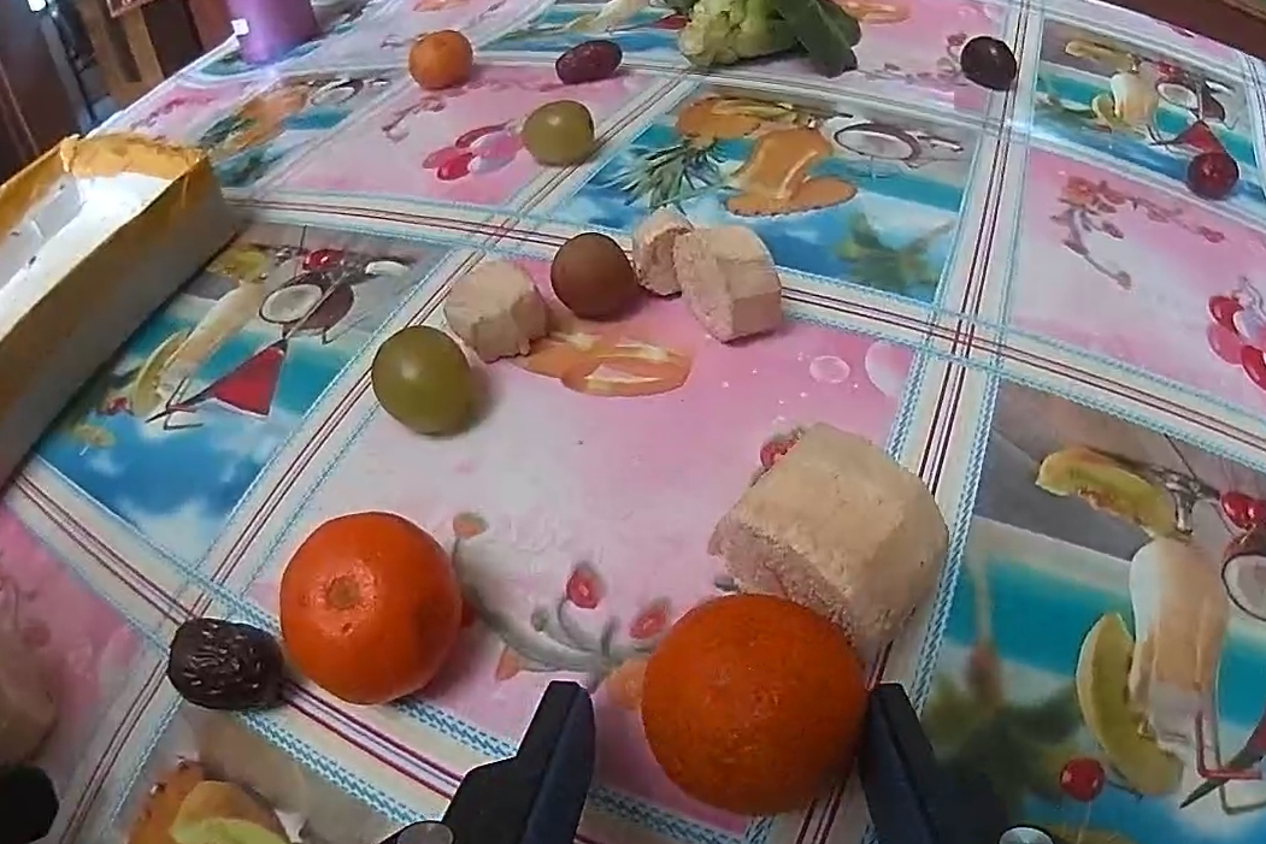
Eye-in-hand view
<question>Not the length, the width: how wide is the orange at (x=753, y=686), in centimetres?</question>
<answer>Around 3.4 centimetres.</answer>
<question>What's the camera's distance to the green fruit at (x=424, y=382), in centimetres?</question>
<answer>Around 15.8 centimetres.</answer>
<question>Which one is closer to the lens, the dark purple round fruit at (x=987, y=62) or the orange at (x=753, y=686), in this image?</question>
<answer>The orange.</answer>
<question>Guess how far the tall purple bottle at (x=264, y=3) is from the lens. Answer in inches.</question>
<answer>Around 14.1 inches.</answer>
